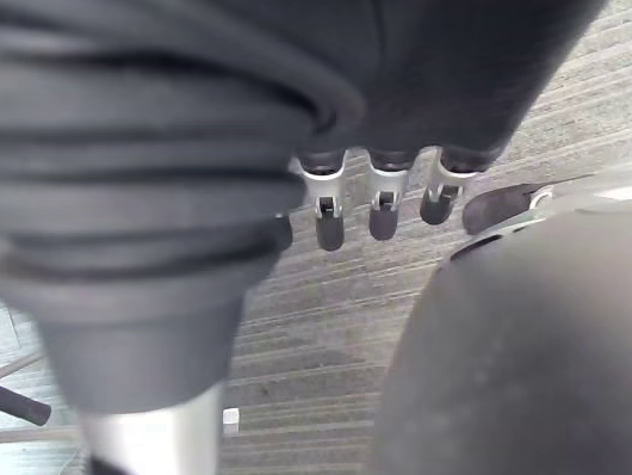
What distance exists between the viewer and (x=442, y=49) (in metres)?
0.070

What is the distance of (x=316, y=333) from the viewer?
0.660 metres

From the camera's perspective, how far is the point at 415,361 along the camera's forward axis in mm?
129

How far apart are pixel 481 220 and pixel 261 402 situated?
548 mm

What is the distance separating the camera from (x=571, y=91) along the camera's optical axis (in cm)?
48.2

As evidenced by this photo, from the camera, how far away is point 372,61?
0.069m

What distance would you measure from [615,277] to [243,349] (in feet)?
2.264

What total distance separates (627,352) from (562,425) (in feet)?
0.092

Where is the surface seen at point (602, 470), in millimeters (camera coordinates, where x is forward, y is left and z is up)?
(68, -59, -48)

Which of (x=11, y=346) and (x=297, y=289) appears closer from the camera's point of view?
(x=297, y=289)

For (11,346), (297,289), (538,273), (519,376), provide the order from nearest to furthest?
(519,376)
(538,273)
(297,289)
(11,346)

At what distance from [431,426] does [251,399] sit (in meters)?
0.713

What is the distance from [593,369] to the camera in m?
0.089

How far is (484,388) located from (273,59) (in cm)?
10.1

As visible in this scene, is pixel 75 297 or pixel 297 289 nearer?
pixel 75 297

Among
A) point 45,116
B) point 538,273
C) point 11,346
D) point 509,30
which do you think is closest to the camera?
point 45,116

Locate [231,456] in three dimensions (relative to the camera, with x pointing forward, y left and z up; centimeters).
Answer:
(77.1, 18.7, -48.7)

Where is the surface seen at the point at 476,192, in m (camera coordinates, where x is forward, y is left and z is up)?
(0.537, -0.239, 0.066)

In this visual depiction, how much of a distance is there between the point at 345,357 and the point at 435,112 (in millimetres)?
611

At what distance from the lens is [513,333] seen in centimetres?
11.2

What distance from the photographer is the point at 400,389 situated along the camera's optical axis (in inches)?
4.84

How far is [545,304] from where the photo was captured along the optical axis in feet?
0.377

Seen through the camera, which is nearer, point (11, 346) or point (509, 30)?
point (509, 30)
